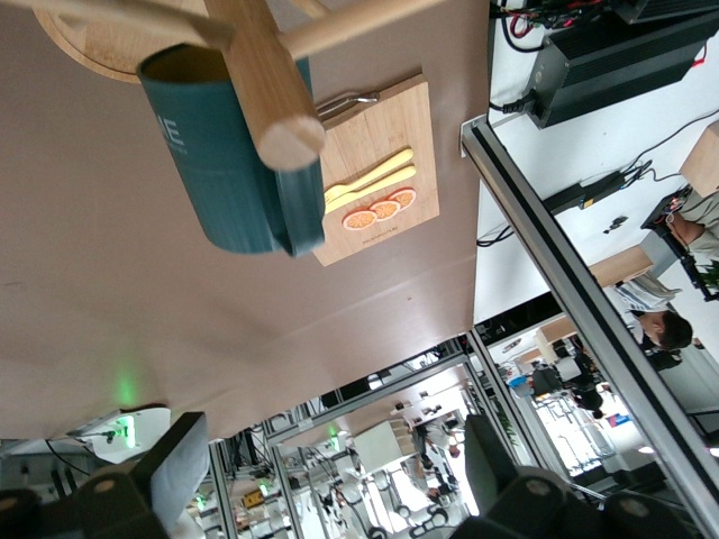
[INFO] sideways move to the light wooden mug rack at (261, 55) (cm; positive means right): -2.6
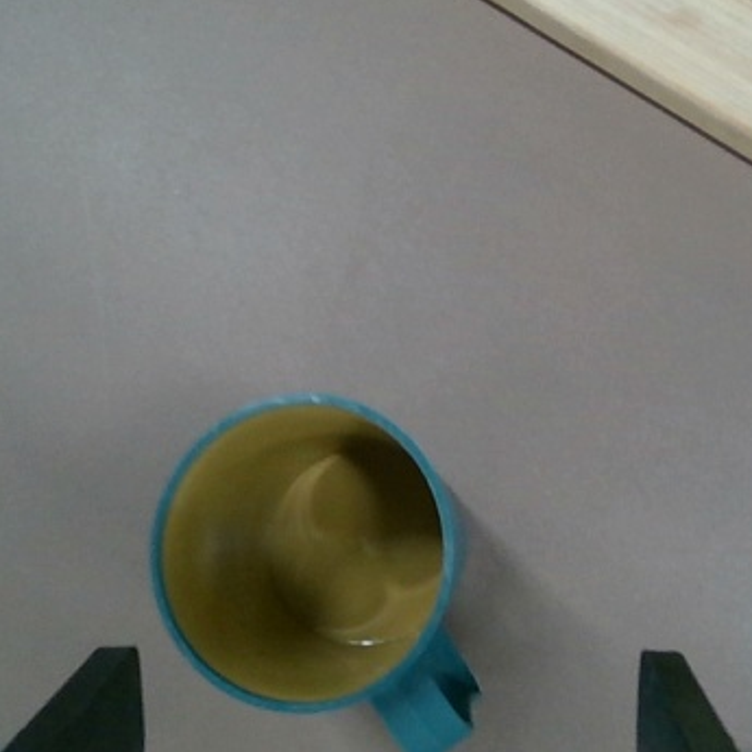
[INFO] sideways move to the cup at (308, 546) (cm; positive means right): -4.0
